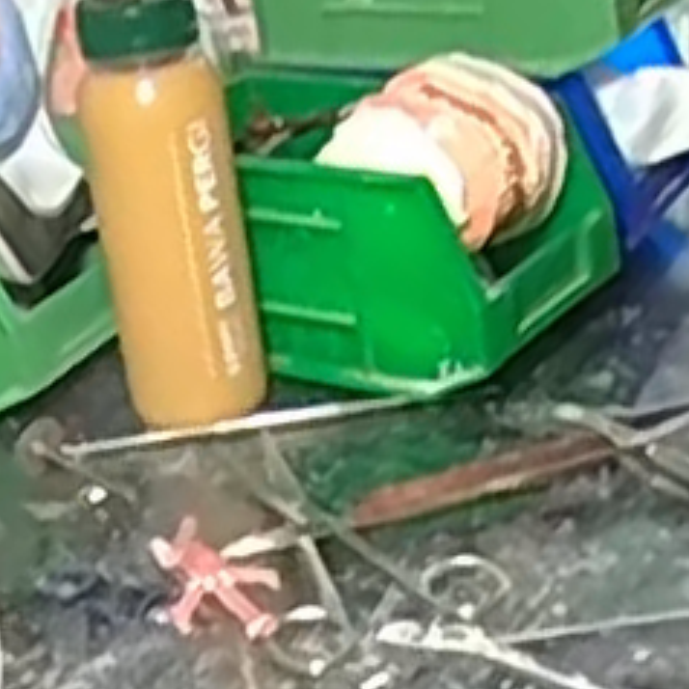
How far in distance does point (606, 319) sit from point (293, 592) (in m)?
0.222

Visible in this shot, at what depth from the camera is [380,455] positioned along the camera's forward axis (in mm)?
592

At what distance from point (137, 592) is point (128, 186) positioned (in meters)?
0.146

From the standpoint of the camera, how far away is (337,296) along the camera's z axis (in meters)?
0.631

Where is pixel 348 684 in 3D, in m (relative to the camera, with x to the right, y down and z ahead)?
(0.001, 0.094, 0.475)

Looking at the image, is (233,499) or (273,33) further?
(273,33)

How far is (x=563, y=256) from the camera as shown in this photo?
2.114 ft

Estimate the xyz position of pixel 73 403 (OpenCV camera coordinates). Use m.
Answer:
(-0.104, 0.023, 0.666)

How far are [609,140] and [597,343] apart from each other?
0.080 meters

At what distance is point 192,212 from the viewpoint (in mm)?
594

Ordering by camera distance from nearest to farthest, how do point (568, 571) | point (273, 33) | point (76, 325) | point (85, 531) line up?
point (568, 571)
point (85, 531)
point (76, 325)
point (273, 33)

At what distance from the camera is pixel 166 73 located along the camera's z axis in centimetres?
57.8

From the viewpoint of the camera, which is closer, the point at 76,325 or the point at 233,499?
the point at 233,499

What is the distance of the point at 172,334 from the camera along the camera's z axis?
613mm

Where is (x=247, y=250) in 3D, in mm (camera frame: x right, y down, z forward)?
(-34, -33, 616)

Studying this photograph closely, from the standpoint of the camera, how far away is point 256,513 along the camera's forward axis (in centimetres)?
56.3

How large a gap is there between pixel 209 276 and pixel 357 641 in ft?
0.543

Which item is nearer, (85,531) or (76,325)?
(85,531)

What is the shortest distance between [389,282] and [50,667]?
191mm

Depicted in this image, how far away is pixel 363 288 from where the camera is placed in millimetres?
622

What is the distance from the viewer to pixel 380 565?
0.525 meters

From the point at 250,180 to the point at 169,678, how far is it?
21.0 cm

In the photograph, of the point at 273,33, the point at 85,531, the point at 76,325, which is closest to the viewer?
the point at 85,531
